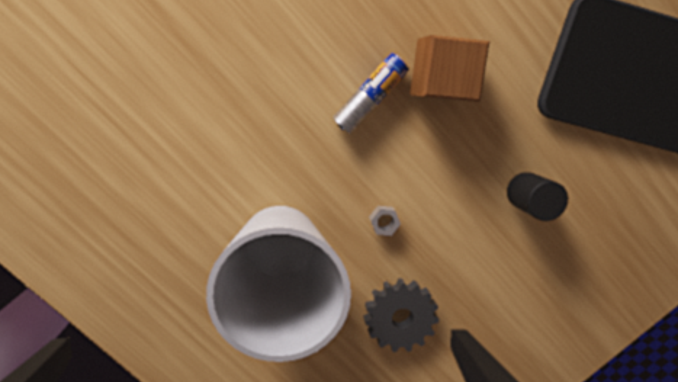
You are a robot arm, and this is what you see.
- distance from camera to the phone at (662, 83): 31.9 centimeters
- distance from camera to the nut at (389, 227): 32.4 centimeters
- distance from camera to the gear at (398, 301): 33.0 centimeters
- distance from camera to the cylinder at (537, 196): 30.2 centimeters
